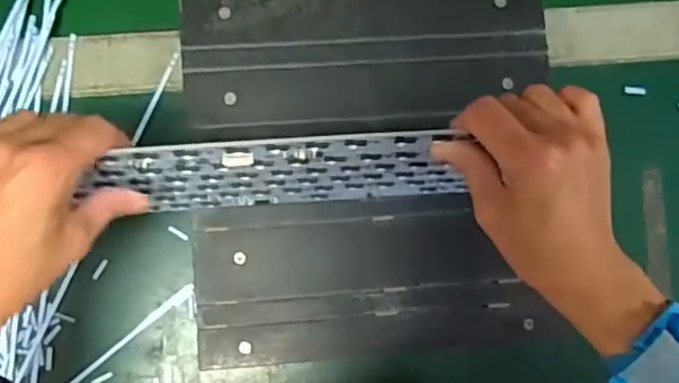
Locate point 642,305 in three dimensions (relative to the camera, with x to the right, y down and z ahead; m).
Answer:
(0.138, 0.052, 0.284)

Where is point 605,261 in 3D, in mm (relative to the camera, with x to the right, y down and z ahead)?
(123, 33, 289)

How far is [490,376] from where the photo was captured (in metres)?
0.422

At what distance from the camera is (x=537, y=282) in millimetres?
298

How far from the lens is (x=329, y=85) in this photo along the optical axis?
17.26 inches

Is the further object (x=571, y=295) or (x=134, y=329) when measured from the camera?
(x=134, y=329)

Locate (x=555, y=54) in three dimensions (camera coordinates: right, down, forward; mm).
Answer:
(156, -98, 455)

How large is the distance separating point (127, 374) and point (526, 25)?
359 millimetres

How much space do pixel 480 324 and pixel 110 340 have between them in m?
0.248

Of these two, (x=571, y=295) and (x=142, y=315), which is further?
(x=142, y=315)

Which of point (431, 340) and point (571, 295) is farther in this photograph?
point (431, 340)

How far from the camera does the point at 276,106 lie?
0.434m

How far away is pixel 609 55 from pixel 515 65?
0.234ft

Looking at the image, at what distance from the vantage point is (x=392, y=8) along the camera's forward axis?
44.2 centimetres

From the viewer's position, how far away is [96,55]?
1.437ft

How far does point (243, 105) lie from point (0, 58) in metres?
0.166

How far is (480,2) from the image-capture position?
44.2cm

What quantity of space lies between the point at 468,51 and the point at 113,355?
0.316 m

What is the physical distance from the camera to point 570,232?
28.3cm

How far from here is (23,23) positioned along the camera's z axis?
0.435 m

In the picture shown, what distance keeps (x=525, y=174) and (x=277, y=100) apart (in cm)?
20.5
